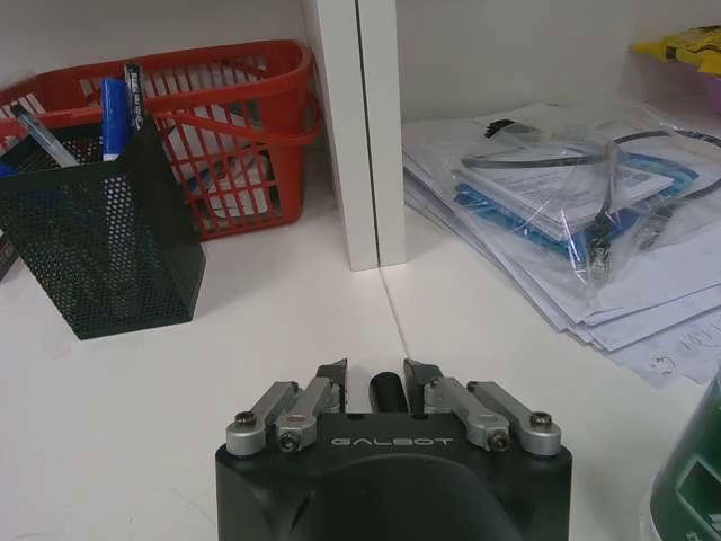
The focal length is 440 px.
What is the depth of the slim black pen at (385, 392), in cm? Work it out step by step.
Real size ≈ 1.6 cm
Edge pixels: (370, 392), (403, 392)
Apparent size = 403 - 370 = 33 px
Depth = focal length * real size / apparent size = 440 * 1.6 / 33 = 21.3 cm
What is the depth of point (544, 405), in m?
0.205
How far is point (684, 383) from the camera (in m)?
0.205
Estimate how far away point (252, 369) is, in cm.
24.1
